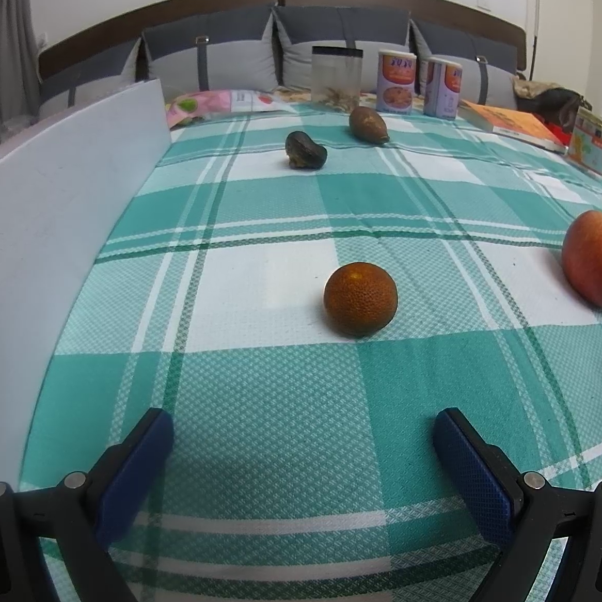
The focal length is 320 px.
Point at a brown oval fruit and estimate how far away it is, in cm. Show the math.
Location: (359, 294)
Opposite edges: (323, 299), (397, 299)
Span in pixels = 397 - 323 = 74 px
Actual span ≈ 3.1 cm
Depth = focal length * actual span / span in pixels = 320 * 3.1 / 74 = 13.4 cm
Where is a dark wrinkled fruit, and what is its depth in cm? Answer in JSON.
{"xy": [304, 154], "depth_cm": 24.3}
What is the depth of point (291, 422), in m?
0.114
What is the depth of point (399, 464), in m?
0.100
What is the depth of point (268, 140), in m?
0.330
